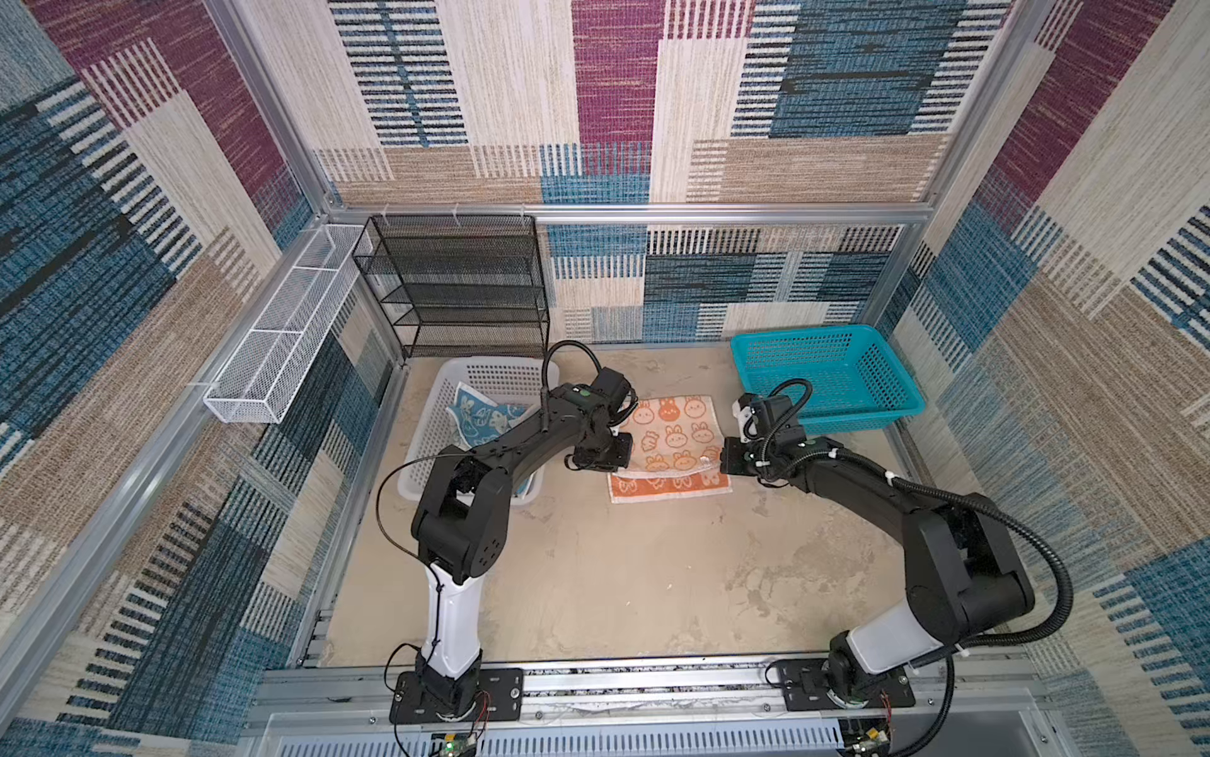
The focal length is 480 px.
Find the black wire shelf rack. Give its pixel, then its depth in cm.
(453, 285), 112.3 cm
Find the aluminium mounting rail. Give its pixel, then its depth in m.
(592, 711), 0.737 m
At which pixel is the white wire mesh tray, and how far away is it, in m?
(324, 267), 0.904 m
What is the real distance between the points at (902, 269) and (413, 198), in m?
1.051
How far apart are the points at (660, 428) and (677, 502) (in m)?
0.177
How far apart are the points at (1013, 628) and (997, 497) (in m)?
0.219
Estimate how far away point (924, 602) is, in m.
0.481
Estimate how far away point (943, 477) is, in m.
0.963
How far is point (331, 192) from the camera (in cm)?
92.7
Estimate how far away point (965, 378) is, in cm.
89.4
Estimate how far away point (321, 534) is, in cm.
93.3
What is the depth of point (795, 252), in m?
1.069
